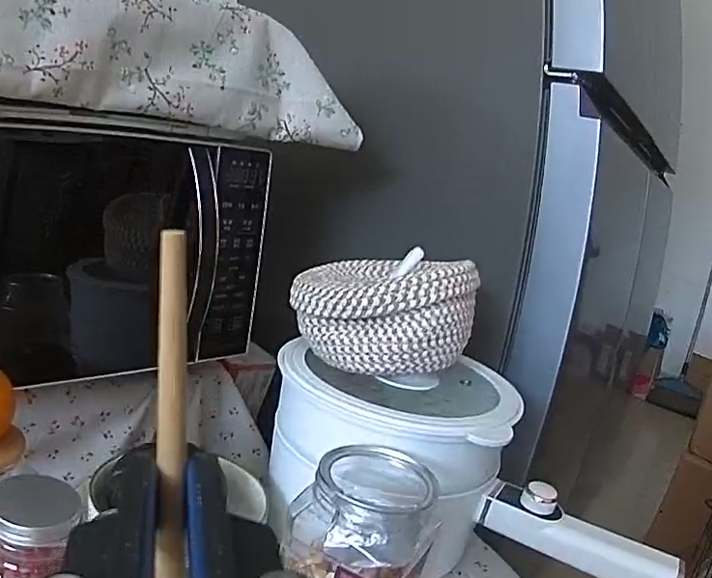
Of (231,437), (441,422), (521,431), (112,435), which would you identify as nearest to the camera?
(441,422)

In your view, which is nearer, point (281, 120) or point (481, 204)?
point (281, 120)

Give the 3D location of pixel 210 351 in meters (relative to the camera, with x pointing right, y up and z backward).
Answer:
(-0.162, -0.070, -0.645)

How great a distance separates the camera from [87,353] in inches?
20.85

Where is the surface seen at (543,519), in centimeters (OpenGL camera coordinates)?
(17.5, -19.1, -47.6)

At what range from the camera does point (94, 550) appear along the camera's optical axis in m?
0.079

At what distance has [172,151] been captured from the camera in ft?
1.787

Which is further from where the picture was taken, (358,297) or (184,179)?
(184,179)

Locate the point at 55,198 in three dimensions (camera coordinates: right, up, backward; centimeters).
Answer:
(-25.5, 8.2, -46.2)

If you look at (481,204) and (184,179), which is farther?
(481,204)

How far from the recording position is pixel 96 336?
0.534m

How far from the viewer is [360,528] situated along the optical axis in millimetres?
361

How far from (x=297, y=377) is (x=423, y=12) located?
0.509 metres

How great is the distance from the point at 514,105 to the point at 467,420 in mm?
381

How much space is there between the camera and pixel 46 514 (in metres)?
0.282

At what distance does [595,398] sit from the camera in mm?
904

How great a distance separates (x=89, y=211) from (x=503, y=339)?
47.6cm

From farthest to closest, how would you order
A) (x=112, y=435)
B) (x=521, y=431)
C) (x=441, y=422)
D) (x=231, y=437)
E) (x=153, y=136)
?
(x=231, y=437) → (x=521, y=431) → (x=112, y=435) → (x=153, y=136) → (x=441, y=422)

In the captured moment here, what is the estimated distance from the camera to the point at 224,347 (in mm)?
659

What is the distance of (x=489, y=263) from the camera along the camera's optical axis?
27.46 inches

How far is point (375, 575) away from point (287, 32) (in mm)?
529

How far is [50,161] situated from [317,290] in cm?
25.5

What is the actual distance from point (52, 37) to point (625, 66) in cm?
65.9
